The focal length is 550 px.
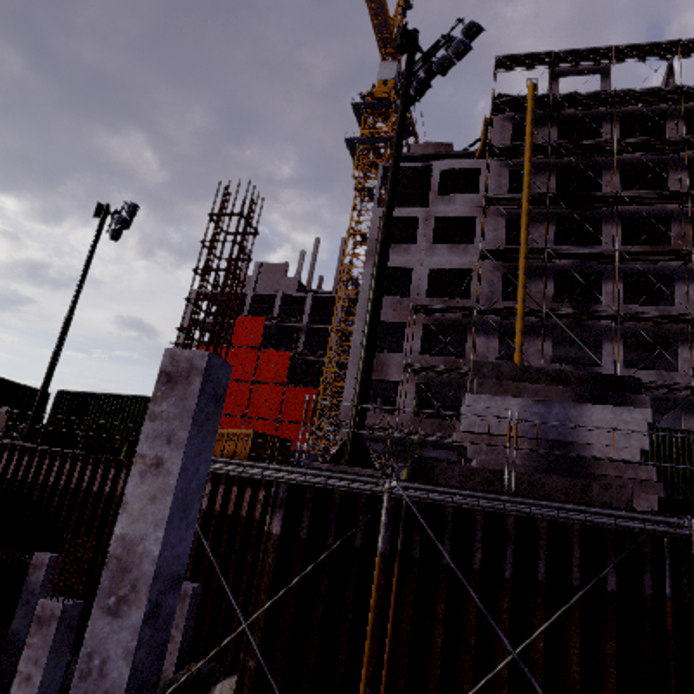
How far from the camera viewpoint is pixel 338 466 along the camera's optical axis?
10635 mm

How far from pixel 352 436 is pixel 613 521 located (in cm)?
507

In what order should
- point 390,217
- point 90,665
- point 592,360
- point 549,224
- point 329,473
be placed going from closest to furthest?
point 90,665 < point 329,473 < point 390,217 < point 549,224 < point 592,360

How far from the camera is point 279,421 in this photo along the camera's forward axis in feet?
202

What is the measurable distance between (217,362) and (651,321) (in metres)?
31.6

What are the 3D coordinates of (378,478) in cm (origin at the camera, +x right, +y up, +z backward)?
(47, -195, -844)

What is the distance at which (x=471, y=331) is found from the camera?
35097mm

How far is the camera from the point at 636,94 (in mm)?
35849

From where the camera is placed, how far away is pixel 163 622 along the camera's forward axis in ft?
19.9

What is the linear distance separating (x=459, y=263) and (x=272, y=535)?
2946 cm

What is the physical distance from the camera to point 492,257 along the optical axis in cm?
3565

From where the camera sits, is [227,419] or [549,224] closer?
[549,224]

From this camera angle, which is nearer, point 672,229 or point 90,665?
point 90,665

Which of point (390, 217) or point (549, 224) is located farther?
point (549, 224)

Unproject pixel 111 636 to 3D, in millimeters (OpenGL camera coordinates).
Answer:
(-2347, -2866, -5758)

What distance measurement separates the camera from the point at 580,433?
12362 millimetres

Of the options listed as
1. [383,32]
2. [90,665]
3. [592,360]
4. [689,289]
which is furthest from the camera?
[383,32]

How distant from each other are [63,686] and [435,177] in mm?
34999

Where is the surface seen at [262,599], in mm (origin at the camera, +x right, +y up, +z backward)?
(-1461, -4329, -9863)

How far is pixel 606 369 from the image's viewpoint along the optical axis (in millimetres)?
30498

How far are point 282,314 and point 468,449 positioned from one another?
60326mm

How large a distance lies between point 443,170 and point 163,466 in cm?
3746

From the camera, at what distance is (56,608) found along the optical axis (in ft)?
37.6
